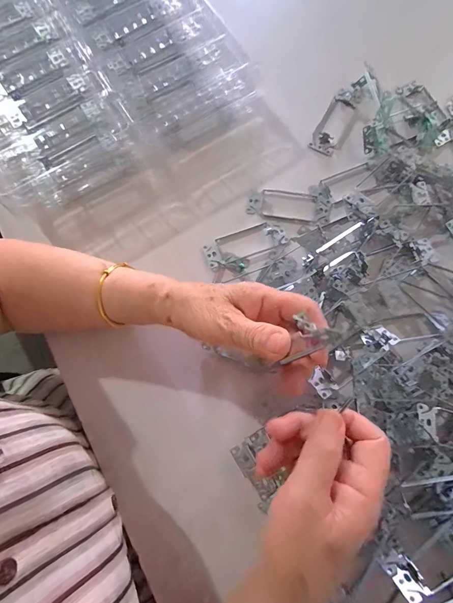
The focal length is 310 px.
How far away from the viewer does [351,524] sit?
0.668 ft

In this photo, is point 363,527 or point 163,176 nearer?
point 363,527

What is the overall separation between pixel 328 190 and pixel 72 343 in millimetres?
367

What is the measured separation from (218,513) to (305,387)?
0.161 metres

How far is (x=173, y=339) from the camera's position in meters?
0.359

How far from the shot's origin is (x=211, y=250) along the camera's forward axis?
388 millimetres

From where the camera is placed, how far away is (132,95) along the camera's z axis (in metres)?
0.392

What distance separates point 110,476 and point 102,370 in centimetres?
11.5

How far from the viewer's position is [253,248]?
38.5 centimetres

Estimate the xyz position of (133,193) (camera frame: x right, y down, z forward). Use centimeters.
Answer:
(-12.3, -14.3, 40.7)

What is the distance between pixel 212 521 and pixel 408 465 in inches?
8.49

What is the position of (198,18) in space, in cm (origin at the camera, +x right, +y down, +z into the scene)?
(-3.6, -36.6, 39.6)

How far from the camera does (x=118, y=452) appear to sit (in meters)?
0.345

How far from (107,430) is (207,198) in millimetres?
310

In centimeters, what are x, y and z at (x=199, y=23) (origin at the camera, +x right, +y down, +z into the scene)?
(-3.6, -36.5, 40.3)

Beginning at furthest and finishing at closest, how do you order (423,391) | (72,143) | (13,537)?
(72,143), (423,391), (13,537)

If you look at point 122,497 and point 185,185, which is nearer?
point 122,497

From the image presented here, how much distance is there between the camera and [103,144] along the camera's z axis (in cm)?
38.0

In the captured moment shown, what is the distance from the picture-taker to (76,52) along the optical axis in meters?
0.410

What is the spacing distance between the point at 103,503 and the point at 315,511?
17.4 centimetres

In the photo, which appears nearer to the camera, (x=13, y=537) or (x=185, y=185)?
(x=13, y=537)

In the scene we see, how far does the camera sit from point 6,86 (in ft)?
1.290

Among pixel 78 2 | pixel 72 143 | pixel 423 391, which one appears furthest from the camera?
pixel 78 2
